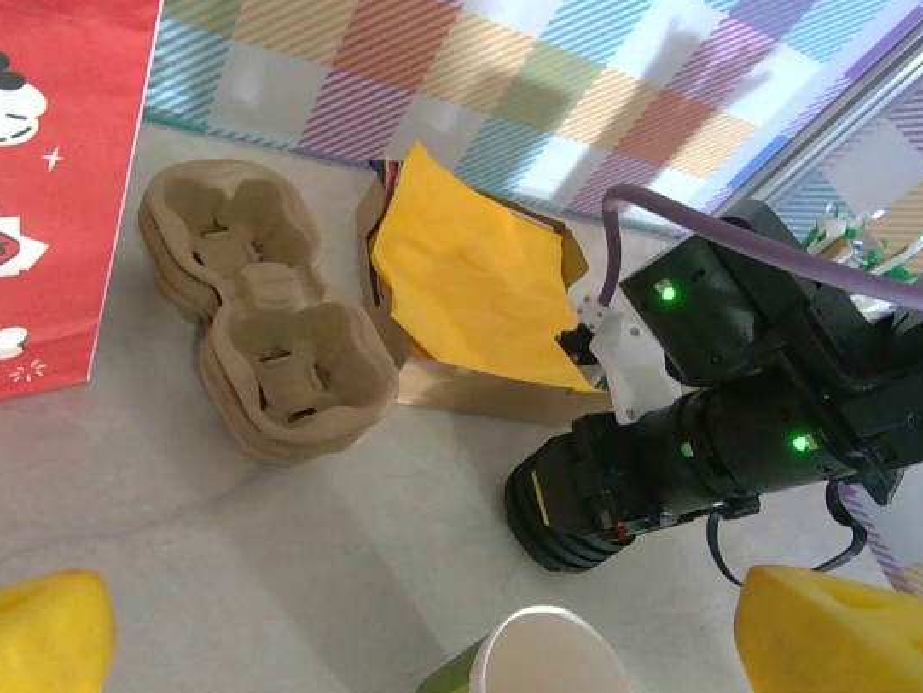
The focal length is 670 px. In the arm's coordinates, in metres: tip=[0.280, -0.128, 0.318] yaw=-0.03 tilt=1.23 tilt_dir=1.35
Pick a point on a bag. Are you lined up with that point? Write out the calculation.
Bag: at (19, 41)
Where the gripper would land if lowered straight down: below the image
Error right in the image ≈ -0.116 m
Error up in the image ≈ 0.189 m
Image right, in the arm's axes = (cos(yaw), sin(yaw)) = (cos(-0.03), sin(-0.03)) = (1.000, -0.030)
Image up, in the arm's axes = (-sin(yaw), cos(yaw)) = (0.030, 1.000)
Move = error right · image right + error up · image up = -0.116 · (1.000, -0.030) + 0.189 · (0.030, 1.000) = (-0.110, 0.192) m
Goal = tip + move = (0.280, -0.128) + (-0.110, 0.192) = (0.170, 0.064) m
Length of the move = √((-0.110)² + 0.192²) = 0.221 m
Lined up (within 0.02 m)? 0.221 ≥ 0.02, so no
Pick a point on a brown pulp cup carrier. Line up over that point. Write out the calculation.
Brown pulp cup carrier: at (296, 366)
Where the gripper would land if lowered straight down: below the image
Error right in the image ≈ 0.044 m
Error up in the image ≈ 0.253 m
Image right, in the arm's axes = (cos(yaw), sin(yaw)) = (cos(-0.03), sin(-0.03)) = (1.000, -0.030)
Image up, in the arm's axes = (-sin(yaw), cos(yaw)) = (0.030, 1.000)
Move = error right · image right + error up · image up = 0.044 · (1.000, -0.030) + 0.253 · (0.030, 1.000) = (0.052, 0.252) m
Goal = tip + move = (0.280, -0.128) + (0.052, 0.252) = (0.332, 0.124) m
Length of the move = √(0.052² + 0.252²) = 0.257 m
Lined up to begin with (within 0.02 m)? 0.257 ≥ 0.02, so no
